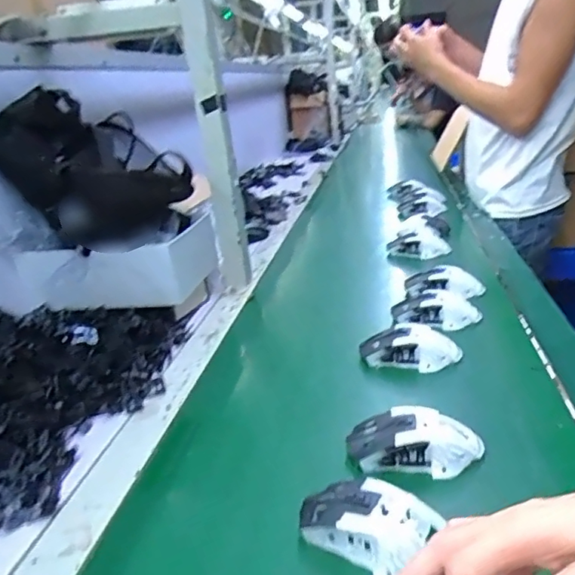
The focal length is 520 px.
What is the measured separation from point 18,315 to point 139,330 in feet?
0.53

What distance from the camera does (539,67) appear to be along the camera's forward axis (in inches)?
40.22

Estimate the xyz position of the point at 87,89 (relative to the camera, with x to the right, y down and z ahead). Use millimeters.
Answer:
(-385, -381, 1076)

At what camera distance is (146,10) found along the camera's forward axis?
79.9 centimetres

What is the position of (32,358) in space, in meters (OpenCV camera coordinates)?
(-0.275, 0.079, 0.579)

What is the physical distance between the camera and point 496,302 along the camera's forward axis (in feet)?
2.43

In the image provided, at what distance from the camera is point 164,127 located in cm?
128.3

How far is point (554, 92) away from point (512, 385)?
29.39 inches

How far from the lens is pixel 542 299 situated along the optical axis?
702mm

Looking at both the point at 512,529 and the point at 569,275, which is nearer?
the point at 512,529

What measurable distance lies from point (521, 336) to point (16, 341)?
1.954 ft

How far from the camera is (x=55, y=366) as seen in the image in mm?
574

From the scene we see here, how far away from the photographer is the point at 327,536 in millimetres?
361

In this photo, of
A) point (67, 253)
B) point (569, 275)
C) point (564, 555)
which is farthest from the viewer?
point (569, 275)

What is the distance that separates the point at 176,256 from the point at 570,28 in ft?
2.75

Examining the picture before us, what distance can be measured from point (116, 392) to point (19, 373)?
0.323ft

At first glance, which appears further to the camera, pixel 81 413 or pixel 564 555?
pixel 81 413

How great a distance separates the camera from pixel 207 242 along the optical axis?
2.817 feet

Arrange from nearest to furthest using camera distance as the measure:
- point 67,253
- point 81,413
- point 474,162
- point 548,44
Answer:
point 81,413
point 67,253
point 548,44
point 474,162

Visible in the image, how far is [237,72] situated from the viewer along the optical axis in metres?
2.05

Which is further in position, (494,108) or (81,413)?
(494,108)

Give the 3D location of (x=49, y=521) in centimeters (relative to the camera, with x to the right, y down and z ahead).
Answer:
(-19.5, 19.3, 42.7)

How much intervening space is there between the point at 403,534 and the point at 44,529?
0.29 m
